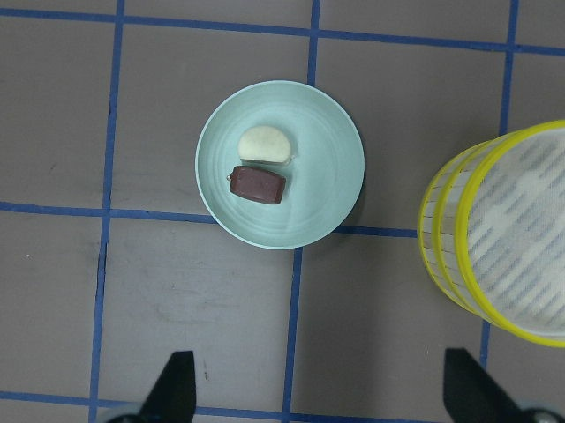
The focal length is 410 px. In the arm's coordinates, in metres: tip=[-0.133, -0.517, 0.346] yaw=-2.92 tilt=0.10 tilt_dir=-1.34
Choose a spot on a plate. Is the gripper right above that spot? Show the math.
Plate: pixel (324, 172)
Going straight down, the gripper lands at: (295, 258)
Gap right in the picture: about 0.037 m
Gap up in the picture: about 0.108 m
Picture right, in the arm's axes = (cos(yaw), sin(yaw)) = (cos(-2.92), sin(-2.92)) = (-0.976, -0.220)
Picture up, in the arm's axes = (-sin(yaw), cos(yaw)) = (0.220, -0.976)
Move = gap right * picture right + gap up * picture up = 0.037 * (-0.976, -0.220) + 0.108 * (0.220, -0.976) = (-0.012, -0.114) m
Goal = tip + move = (-0.133, -0.517) + (-0.012, -0.114) = (-0.145, -0.631) m
Length of the move = sqrt((-0.012)^2 + (-0.114)^2) = 0.115 m
Lined up (within 0.02 m)? 0.115 >= 0.02, so no
